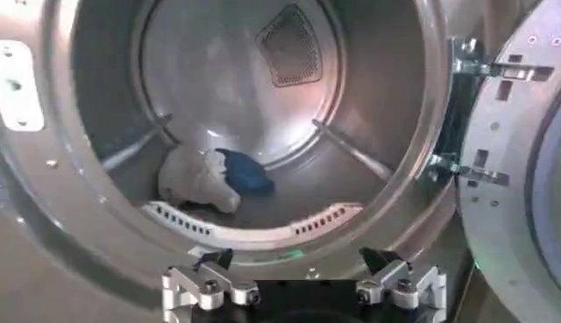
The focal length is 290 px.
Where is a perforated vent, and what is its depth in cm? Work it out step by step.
Location: (287, 41)
Opposite edges: (265, 58), (315, 38)
Apparent span = √((315 - 265)² + (58 - 38)²) = 54 px
Real span ≈ 1.4 cm
Depth = focal length × real span / apparent span = 290 × 1.4 / 54 = 7.5 cm
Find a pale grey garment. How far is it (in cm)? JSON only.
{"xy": [191, 178], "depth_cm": 6.4}
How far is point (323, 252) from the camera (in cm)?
3.4
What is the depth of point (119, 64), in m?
0.06
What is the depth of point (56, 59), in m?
0.02
